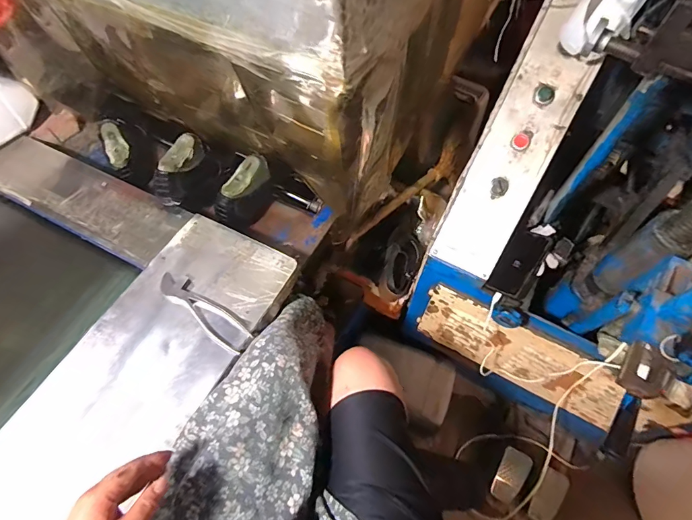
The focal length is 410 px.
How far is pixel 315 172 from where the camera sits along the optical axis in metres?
0.846

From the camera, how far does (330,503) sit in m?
0.542

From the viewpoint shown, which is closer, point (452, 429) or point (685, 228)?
point (685, 228)

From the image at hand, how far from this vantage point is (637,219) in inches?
31.22

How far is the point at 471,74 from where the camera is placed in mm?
1944

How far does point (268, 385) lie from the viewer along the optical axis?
55.3cm

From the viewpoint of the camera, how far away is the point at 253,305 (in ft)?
2.164

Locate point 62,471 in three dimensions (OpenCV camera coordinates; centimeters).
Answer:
(-36.9, 27.6, 53.6)

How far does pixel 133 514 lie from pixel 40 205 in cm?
64.5

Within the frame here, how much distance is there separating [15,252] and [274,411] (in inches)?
22.51

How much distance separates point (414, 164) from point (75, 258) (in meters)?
0.994

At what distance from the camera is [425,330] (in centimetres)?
113.4

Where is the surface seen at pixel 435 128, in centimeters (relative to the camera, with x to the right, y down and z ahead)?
(28.7, -42.2, 132.5)

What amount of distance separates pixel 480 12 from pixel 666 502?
1.332 metres

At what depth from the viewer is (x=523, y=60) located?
29.94 inches

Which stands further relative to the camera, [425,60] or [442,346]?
[442,346]

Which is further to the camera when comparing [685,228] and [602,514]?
[602,514]

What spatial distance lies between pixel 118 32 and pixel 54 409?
1.972ft

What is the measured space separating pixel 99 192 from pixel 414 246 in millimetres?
732

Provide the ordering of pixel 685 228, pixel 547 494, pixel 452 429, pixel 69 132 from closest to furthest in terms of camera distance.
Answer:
pixel 685 228 < pixel 69 132 < pixel 547 494 < pixel 452 429

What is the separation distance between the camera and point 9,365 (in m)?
0.632

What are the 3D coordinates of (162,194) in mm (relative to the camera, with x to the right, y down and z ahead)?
(-331, -118, 741)

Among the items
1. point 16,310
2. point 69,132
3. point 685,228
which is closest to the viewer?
point 685,228
